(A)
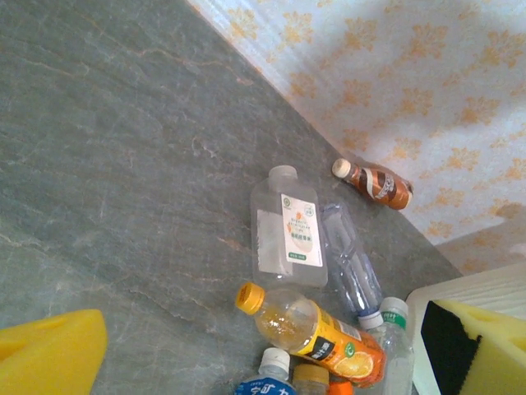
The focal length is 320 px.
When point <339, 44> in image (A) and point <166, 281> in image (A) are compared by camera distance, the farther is point <339, 44> in image (A).
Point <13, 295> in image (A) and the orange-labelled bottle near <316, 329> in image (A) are 27.9 centimeters apart.
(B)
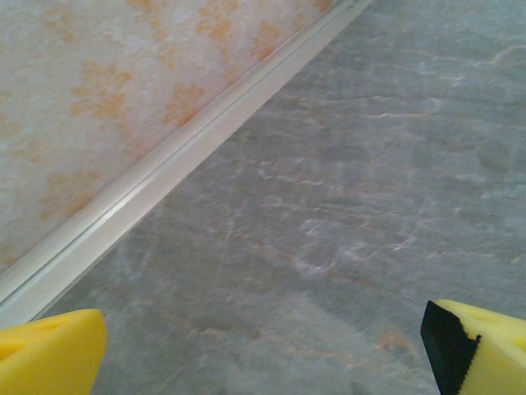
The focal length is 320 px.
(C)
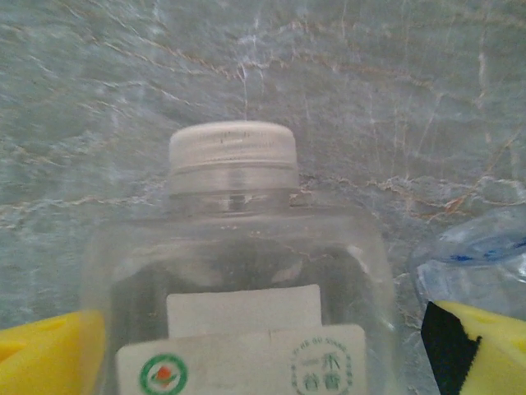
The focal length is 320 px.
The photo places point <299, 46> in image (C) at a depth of 13.2 centimeters.
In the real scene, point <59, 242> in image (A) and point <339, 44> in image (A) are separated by 46.4 centimeters, point to point.
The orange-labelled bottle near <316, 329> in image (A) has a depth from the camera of 34.5 centimeters.
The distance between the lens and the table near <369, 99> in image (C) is 13.4 centimeters.
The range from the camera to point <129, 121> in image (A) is 37.3 centimeters.
